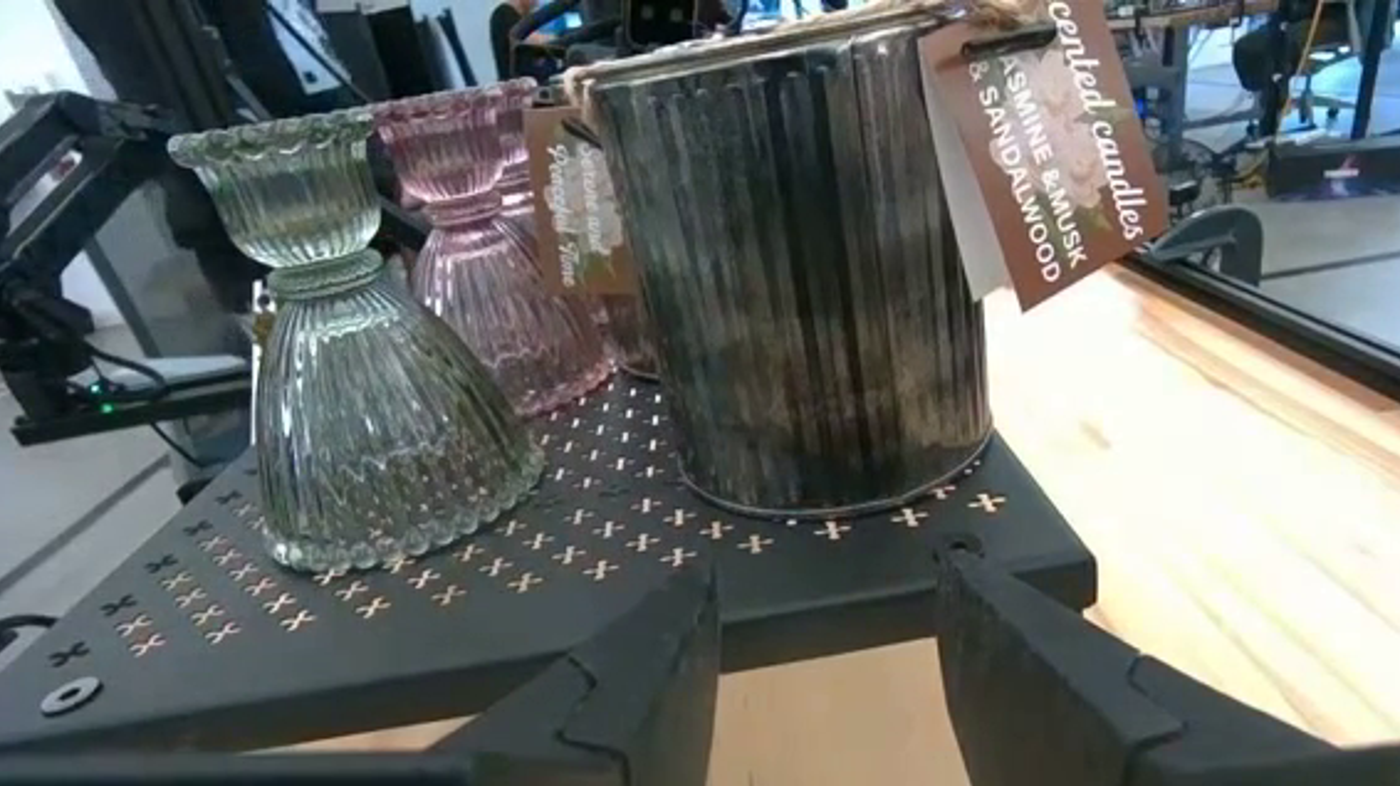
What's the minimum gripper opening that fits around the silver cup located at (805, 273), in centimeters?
Maybe 6.4 centimeters.
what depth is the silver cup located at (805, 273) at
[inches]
The silver cup located at (805, 273) sits about 5.9 inches away.
